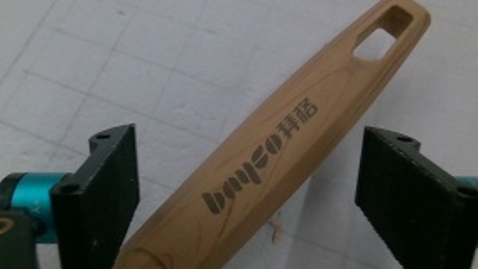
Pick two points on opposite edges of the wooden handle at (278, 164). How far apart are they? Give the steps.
Real span ≈ 2.3 cm
Edges: (240, 126), (300, 186)
Apparent span = sqrt((300 - 240)^2 + (186 - 126)^2) = 85 px
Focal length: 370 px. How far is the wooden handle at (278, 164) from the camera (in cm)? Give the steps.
Depth = focal length * real span / apparent span = 370 * 2.3 / 85 = 10.0 cm
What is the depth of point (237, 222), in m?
0.092
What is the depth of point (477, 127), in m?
0.125
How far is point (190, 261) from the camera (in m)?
0.090
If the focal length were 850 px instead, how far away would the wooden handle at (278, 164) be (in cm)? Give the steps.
Depth = focal length * real span / apparent span = 850 * 2.3 / 85 = 23.0 cm
